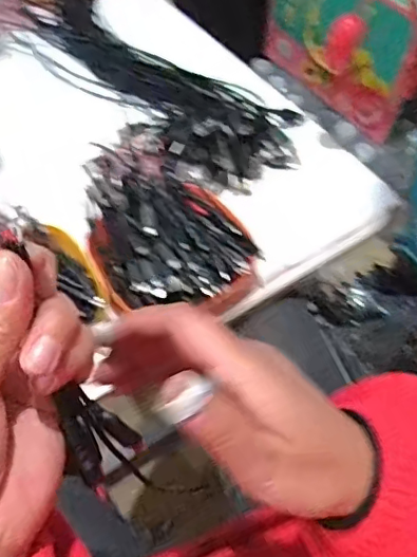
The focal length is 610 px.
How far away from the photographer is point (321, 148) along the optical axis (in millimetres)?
663

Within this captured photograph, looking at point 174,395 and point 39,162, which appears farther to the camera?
point 39,162

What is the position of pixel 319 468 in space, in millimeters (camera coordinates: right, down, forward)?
(49, 84, 266)

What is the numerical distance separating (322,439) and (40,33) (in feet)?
2.158

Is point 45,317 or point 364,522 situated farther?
point 364,522

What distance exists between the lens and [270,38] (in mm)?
1154

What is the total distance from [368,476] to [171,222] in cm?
30.7

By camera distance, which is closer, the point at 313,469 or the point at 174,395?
the point at 174,395

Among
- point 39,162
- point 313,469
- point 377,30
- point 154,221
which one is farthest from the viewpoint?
point 377,30

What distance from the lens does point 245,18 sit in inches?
46.12

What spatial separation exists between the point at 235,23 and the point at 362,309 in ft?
2.052

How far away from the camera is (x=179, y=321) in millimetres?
276

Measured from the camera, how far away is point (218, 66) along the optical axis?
28.91 inches

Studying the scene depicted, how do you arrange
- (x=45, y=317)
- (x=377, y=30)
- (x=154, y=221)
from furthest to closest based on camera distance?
(x=377, y=30) → (x=154, y=221) → (x=45, y=317)

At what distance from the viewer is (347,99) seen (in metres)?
1.085

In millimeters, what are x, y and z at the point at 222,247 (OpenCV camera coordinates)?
(12, -26, 528)

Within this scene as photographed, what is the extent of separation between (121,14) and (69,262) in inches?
15.81

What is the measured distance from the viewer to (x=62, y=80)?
715 mm

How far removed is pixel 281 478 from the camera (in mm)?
260

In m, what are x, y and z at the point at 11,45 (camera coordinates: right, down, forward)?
(-0.239, -0.281, 0.742)

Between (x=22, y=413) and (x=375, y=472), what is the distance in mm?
160

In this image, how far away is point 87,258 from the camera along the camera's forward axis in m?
0.532
